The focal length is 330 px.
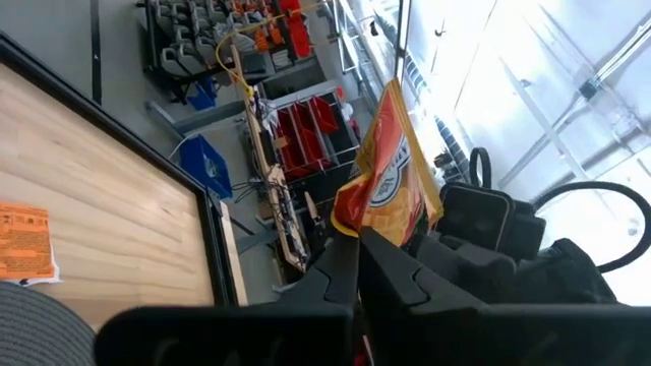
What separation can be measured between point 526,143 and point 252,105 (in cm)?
272.9

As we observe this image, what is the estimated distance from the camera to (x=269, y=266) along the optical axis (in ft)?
14.614

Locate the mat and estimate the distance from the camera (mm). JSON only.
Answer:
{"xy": [36, 330], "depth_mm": 286}

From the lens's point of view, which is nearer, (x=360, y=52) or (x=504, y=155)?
(x=504, y=155)

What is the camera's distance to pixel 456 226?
0.232 m

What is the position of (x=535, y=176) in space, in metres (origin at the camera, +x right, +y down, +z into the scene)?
(2.129, -0.100, 3.357)

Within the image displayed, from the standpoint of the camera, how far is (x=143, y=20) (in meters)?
3.070

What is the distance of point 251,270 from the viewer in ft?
12.231

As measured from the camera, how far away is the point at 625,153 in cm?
240.6

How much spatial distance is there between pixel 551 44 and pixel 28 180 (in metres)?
3.372

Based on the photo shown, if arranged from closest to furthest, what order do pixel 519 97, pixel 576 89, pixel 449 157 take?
pixel 576 89
pixel 519 97
pixel 449 157

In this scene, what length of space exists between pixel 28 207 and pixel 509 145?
4.003 meters

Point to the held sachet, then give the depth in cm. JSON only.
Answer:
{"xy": [388, 188], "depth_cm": 11.4}

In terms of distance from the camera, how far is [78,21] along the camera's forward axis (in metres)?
2.047

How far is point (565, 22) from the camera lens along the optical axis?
8.339 feet

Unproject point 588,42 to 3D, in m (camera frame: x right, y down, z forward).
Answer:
(1.929, -1.068, 2.415)

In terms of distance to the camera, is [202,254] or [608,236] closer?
[202,254]

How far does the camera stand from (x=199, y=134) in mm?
2962

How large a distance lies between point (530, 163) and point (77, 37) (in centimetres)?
392.1
